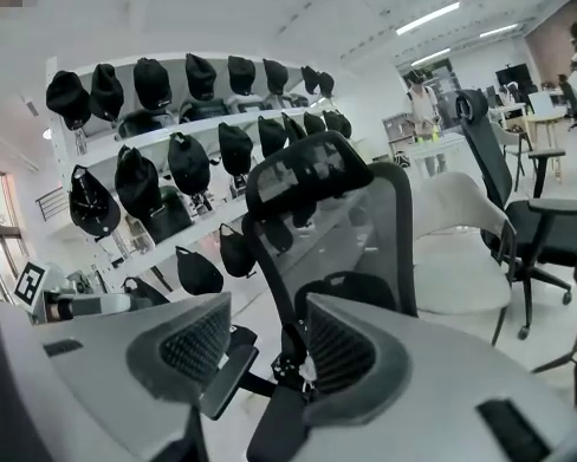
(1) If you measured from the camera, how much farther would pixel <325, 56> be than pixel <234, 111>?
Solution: about 1.623 m
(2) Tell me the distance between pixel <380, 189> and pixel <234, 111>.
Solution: about 1.005 m
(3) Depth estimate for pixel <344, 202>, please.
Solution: about 0.499 m
